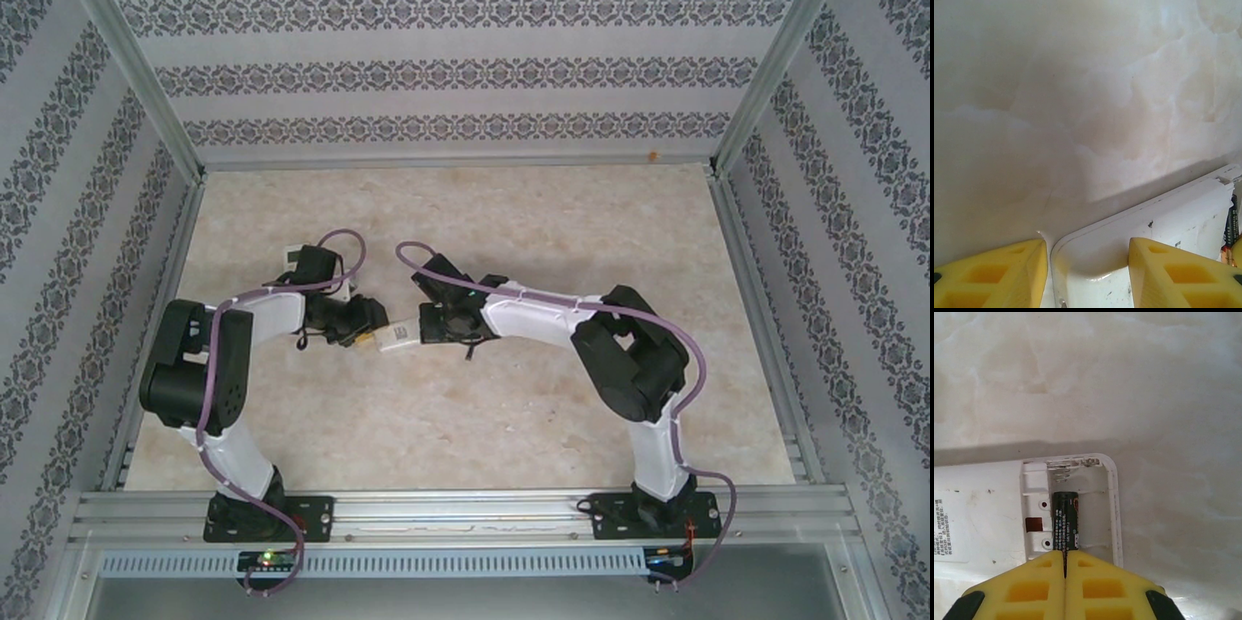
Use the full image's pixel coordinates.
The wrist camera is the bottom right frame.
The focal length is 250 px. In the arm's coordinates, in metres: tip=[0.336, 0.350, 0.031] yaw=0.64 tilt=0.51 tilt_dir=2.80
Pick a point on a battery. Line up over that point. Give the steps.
Battery: at (1065, 518)
Where the gripper would land: (1078, 544)
Offset right in the picture: about -0.001 m
Offset up in the picture: about 0.015 m
Picture right, in the arm's axes = (cos(yaw), sin(yaw)) = (cos(0.64), sin(0.64)) = (0.802, 0.597)
Picture up, in the arm's axes = (-sin(yaw), cos(yaw)) = (-0.597, 0.802)
Move = offset right * picture right + offset up * picture up = -0.001 * (0.802, 0.597) + 0.015 * (-0.597, 0.802) = (-0.010, 0.011) m
Target = tip + move = (0.336, 0.350) + (-0.010, 0.011) = (0.326, 0.361) m
Length of the move = sqrt((-0.010)^2 + 0.011^2) = 0.015 m
Lined up before the move (within 0.02 m)? 0.015 < 0.02, so yes
